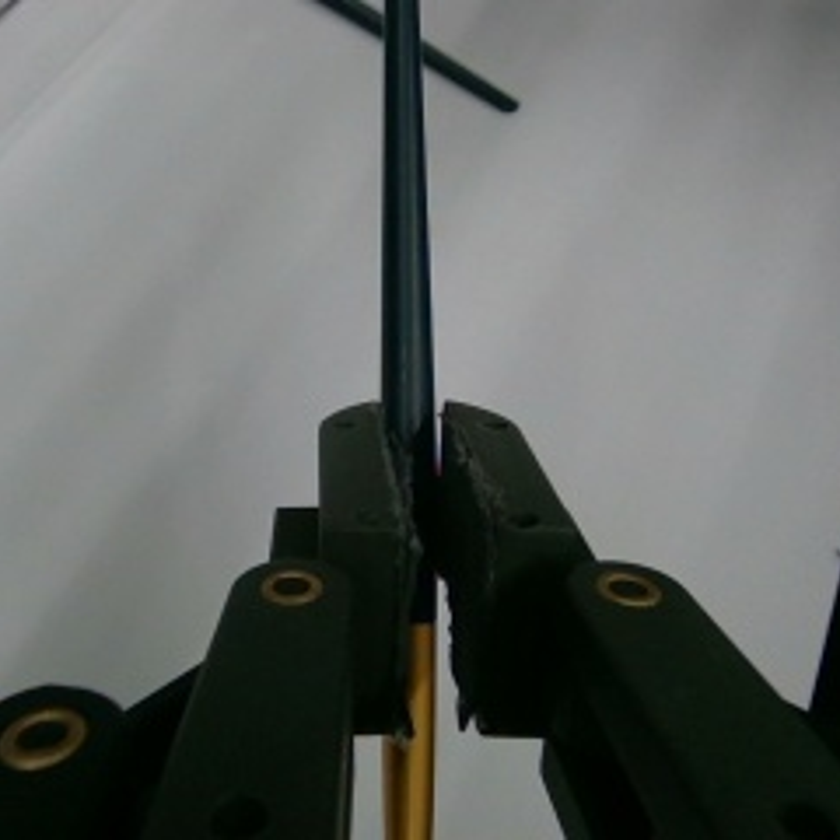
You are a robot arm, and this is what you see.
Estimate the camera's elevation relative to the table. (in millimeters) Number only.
202
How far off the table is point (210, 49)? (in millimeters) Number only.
0
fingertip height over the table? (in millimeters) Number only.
95
